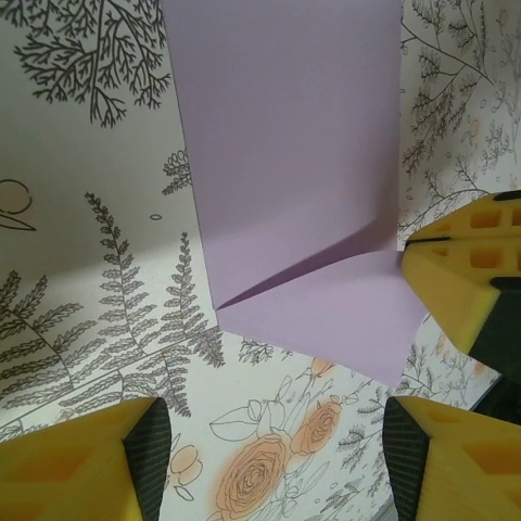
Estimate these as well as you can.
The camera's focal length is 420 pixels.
* **fingertip aim correction toward the paper near (293, 141):** 6 mm right and 47 mm up
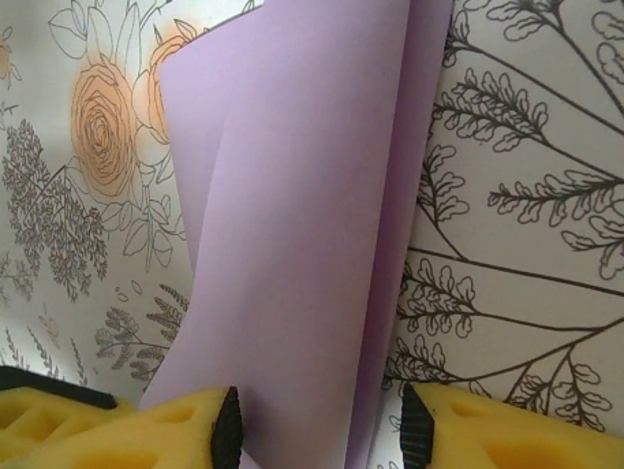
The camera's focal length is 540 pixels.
* **fingertip aim correction toward the paper plane near (299, 152):** 4 mm left and 43 mm up
